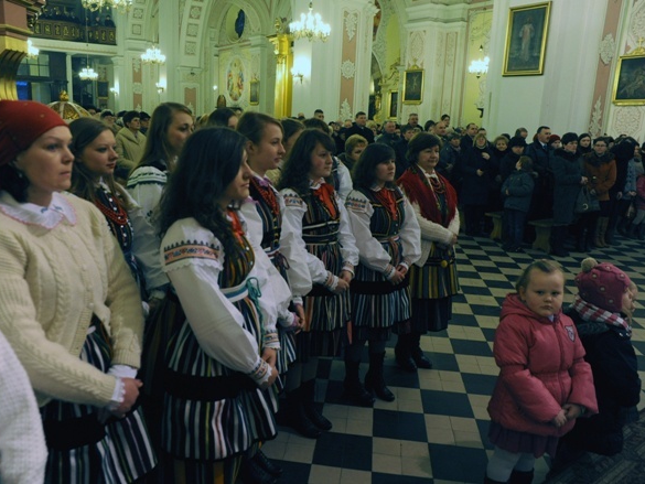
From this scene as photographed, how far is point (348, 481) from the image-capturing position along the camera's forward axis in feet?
8.89

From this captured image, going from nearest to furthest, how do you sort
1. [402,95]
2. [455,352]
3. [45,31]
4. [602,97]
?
[455,352] < [602,97] < [402,95] < [45,31]

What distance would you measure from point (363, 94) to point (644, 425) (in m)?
10.5

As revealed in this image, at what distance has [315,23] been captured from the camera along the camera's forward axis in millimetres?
11023

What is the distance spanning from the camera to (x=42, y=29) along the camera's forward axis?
79.0 ft

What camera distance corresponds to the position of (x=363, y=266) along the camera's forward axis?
131 inches

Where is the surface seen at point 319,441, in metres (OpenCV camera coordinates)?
(-0.02, 1.19, 3.07)

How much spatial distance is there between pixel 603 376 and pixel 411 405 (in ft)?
4.15

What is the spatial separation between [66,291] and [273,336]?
88 centimetres

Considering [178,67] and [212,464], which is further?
[178,67]

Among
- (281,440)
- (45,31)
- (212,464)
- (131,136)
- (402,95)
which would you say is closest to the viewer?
(212,464)

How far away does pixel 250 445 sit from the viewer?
2.00 metres

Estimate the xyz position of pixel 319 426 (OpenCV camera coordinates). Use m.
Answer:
(-0.02, 1.15, 3.19)

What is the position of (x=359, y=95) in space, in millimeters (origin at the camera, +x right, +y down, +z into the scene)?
(914, -3590, 12571)

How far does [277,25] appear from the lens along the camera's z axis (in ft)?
48.7

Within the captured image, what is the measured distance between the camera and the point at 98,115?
10088 mm

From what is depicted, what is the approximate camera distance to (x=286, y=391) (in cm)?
327

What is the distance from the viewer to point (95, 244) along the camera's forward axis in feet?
5.81

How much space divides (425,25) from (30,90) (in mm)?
22255

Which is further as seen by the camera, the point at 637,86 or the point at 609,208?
the point at 637,86

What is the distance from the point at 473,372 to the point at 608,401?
4.64 feet

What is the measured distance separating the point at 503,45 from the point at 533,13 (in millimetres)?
723

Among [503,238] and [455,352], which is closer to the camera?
[455,352]
